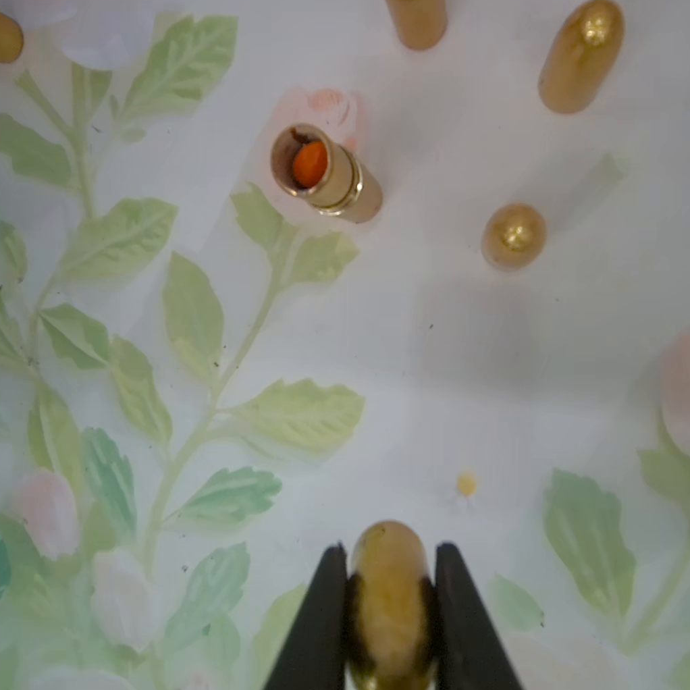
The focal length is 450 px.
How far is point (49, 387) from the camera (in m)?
0.200
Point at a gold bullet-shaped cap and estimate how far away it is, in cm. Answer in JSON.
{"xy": [587, 43], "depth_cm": 12.0}
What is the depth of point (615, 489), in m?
0.160
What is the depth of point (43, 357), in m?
0.199
